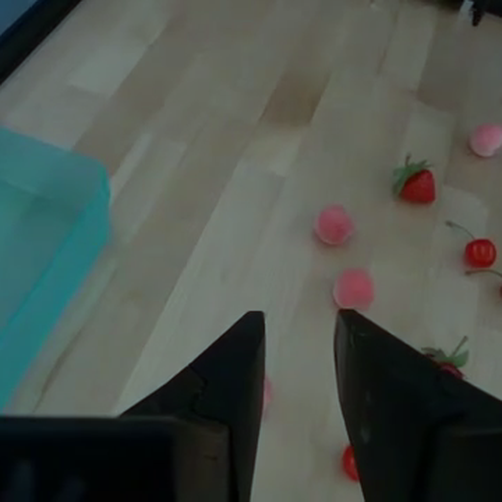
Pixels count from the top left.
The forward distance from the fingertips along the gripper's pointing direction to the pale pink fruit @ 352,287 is 22 cm.
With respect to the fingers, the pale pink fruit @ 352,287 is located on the right.
